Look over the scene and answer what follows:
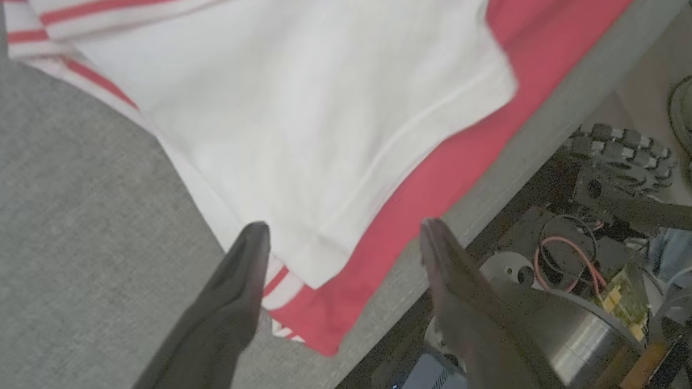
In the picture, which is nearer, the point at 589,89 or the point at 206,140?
the point at 206,140

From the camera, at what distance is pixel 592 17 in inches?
8.56

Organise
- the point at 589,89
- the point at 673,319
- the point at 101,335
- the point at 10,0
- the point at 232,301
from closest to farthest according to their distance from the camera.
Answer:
1. the point at 232,301
2. the point at 10,0
3. the point at 101,335
4. the point at 589,89
5. the point at 673,319

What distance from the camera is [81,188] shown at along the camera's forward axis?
140mm

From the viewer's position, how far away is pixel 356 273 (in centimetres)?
18.2

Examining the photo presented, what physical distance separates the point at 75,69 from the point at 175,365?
0.396 feet

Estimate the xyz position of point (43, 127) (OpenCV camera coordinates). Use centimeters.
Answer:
(-10.6, -2.4, 13.4)

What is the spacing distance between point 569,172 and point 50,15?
1.766 ft

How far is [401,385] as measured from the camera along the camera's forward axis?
1.357 feet

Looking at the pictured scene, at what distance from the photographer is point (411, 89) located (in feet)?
0.53

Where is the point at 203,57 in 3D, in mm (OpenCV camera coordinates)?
(-50, -48, 138)

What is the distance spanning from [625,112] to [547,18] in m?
0.70

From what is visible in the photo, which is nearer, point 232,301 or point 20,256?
point 232,301

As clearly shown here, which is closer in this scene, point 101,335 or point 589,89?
point 101,335

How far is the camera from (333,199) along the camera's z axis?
15.7 centimetres

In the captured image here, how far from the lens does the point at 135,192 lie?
147 mm

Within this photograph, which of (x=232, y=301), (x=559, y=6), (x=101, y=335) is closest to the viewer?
(x=232, y=301)

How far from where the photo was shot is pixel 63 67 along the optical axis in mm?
133

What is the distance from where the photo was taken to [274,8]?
14.2 cm

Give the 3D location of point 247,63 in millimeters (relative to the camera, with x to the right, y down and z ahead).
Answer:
(-36, -48, 143)

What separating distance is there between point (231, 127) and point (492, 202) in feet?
0.48

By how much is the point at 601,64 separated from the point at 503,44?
0.10 metres

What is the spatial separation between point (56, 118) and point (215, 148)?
0.06m
